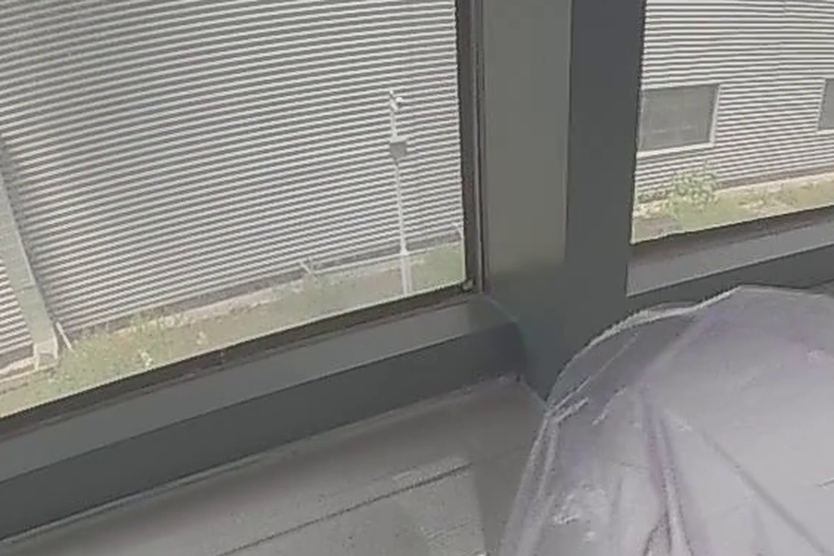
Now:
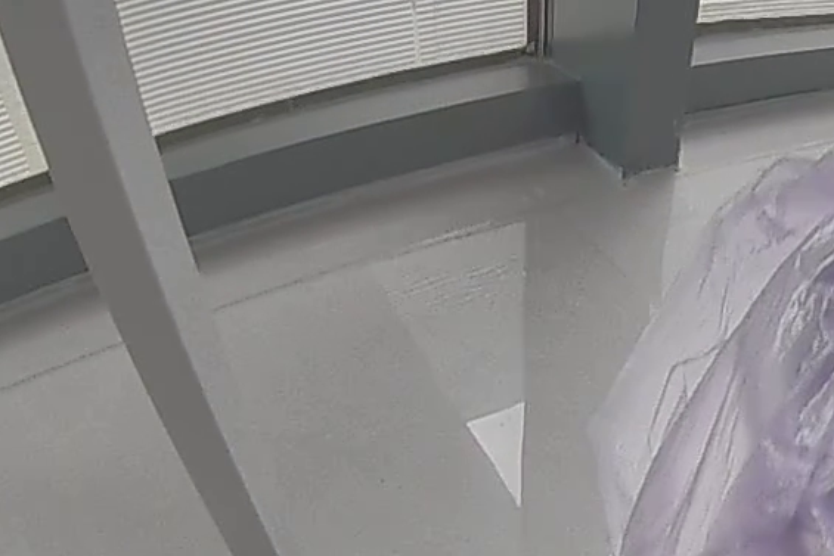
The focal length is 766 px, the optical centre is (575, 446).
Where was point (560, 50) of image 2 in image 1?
[497, 286]
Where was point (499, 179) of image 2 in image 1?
[437, 427]
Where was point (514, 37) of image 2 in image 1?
[454, 270]
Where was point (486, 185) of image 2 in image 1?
[423, 434]
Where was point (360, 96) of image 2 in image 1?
[295, 342]
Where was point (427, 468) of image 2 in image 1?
out of view
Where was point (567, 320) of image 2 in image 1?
out of view
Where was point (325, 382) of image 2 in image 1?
out of view
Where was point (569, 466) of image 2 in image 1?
out of view
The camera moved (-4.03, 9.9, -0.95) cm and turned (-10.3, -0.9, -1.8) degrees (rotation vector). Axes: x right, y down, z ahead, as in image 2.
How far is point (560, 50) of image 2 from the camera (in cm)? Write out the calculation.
Same point in image 1: (497, 286)
Lens distortion: too large to triangulate
Depth by eye ~ 66.9 cm
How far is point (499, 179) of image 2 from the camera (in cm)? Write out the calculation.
Same point in image 1: (437, 427)
Lens distortion: too large to triangulate
Depth by eye ~ 65.5 cm
